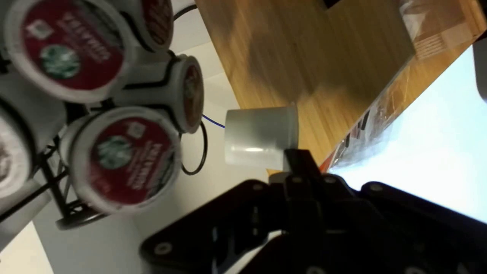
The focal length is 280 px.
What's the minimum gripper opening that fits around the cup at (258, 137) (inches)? ~1.9in.
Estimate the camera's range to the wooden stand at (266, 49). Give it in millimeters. ~257mm.
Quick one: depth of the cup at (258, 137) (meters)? ~0.177m.
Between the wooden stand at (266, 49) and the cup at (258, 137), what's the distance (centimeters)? ~11.4cm.
